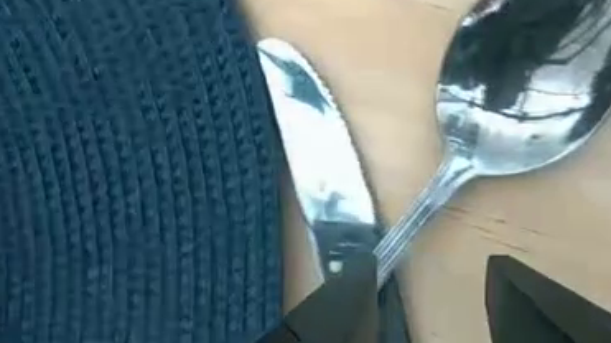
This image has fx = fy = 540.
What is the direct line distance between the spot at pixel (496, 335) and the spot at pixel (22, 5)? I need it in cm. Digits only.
16.3
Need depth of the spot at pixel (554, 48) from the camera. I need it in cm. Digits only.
10.9
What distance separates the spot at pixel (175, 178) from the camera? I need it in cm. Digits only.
15.4
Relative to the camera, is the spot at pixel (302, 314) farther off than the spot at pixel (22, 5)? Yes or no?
no
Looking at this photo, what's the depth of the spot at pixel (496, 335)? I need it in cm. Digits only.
9.2
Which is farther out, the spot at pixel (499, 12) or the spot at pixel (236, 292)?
spot at pixel (236, 292)
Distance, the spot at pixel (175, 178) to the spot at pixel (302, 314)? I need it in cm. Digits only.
8.8
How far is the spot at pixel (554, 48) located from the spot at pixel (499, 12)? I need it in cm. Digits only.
1.5
